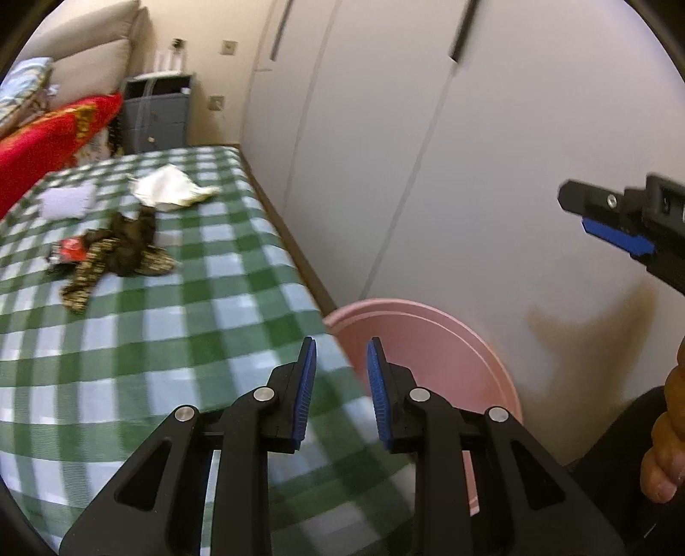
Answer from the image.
<question>Tell me the distance from the viewpoint to pixel [226, 144].</question>
<answer>131.8 centimetres</answer>
<question>Of pixel [150, 290] and pixel [445, 373], which one is farther from the camera?</question>
<answer>pixel [445, 373]</answer>
<question>What's the z-distance of pixel [288, 494] from the camera?</question>
<answer>10.5 centimetres</answer>
